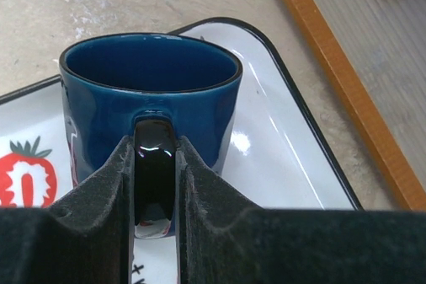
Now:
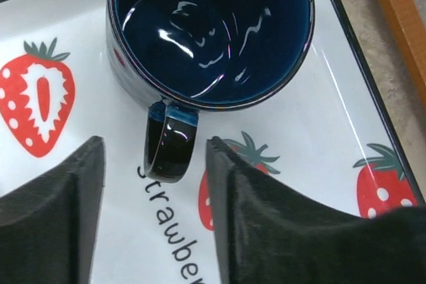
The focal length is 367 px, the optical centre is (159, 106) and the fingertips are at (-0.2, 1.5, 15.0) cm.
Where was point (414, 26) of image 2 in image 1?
[366, 107]
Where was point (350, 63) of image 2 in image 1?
[312, 144]
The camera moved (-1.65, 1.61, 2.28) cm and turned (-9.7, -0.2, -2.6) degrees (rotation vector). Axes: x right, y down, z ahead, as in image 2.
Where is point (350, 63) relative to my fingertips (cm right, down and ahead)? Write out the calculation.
In image 1: (312, 144)
Lens distortion: small
Without the rotation = (312, 144) rotated by (9.7, 0.2, 2.6) degrees = (312, 89)
Parallax in x = 312 - 350 = -38 px
Pixels from centre = 312 - 159 = 153 px
Depth = (focal length * move right - pixels from centre * move ahead) / parallax = (367 * (-1.65) - 153 * 2.28) / (-38) = (-605.55 - 348.84) / (-38) = -954.39 / (-38) = 25.1 cm
Right of the camera = (x - centre x) * depth / focal length = (350 - 159) * 25.1 / 367 = 13.1 cm
Down from the camera = (y - centre y) * depth / focal length = (63 - 106) * 25.1 / 367 = -2.9 cm
From the fingertips = (right, down, depth) - fingertips = (13.1, -2.9, 25.1) - (-0.2, 1.5, 15.0) = (13.3, -4.4, 10.1) cm
Between the fingers? no
